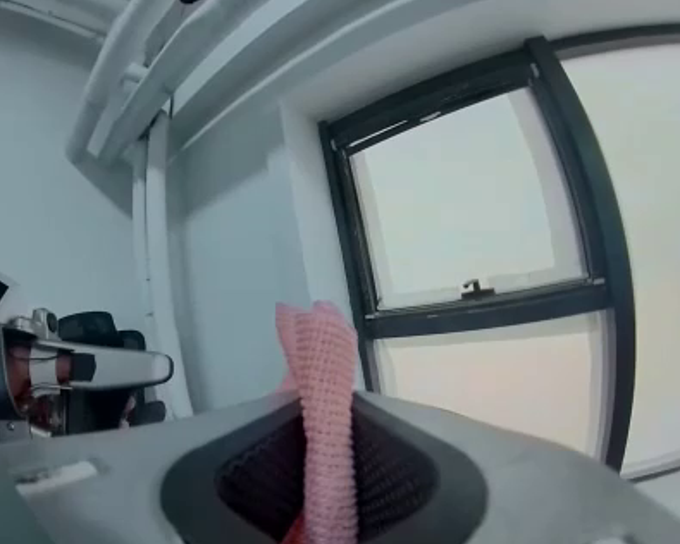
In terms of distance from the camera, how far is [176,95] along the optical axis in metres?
0.982

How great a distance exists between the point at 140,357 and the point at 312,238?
72.6cm

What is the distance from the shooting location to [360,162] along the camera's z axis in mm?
1058

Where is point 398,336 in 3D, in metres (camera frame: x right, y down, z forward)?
(0.227, 0.251, 0.981)

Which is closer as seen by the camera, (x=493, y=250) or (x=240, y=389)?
(x=493, y=250)

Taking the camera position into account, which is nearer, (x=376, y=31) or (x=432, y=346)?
(x=376, y=31)

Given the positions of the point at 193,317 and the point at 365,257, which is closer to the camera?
the point at 365,257

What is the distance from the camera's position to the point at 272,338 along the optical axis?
898 mm

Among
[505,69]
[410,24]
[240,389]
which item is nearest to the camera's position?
[410,24]

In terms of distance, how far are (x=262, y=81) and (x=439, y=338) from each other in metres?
1.238

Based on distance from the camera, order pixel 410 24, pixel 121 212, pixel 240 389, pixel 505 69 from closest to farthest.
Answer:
1. pixel 410 24
2. pixel 505 69
3. pixel 240 389
4. pixel 121 212

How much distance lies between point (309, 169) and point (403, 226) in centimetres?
42.8

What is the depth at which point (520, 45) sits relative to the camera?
2.054 ft

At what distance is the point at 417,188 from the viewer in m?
0.951

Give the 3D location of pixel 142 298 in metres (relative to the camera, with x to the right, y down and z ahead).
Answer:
(-0.881, 0.128, 0.982)

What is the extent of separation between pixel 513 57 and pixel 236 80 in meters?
1.105

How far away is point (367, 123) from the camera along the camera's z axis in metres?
0.954

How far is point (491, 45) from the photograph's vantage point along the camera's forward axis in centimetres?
64.6

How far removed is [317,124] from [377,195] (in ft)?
1.376

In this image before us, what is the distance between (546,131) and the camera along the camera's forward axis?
698 millimetres

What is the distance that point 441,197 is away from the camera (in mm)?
913

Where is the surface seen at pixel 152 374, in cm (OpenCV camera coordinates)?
(-13.8, 7.8, 16.0)

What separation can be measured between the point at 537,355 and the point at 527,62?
1028 mm
